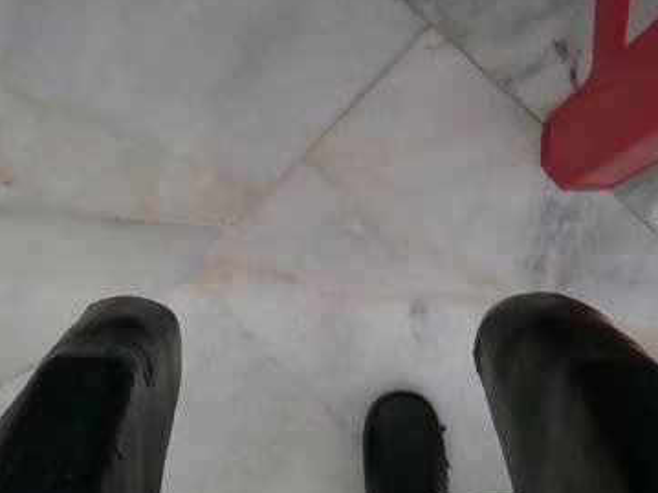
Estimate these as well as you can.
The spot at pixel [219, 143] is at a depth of 68.9 centimeters.
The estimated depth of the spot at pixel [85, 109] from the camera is 69.5 centimeters.
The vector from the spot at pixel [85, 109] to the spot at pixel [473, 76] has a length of 35.8 centimeters.
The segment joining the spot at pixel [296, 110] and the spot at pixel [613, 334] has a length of 62.3 centimeters.
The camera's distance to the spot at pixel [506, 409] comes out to 9.6 centimeters.
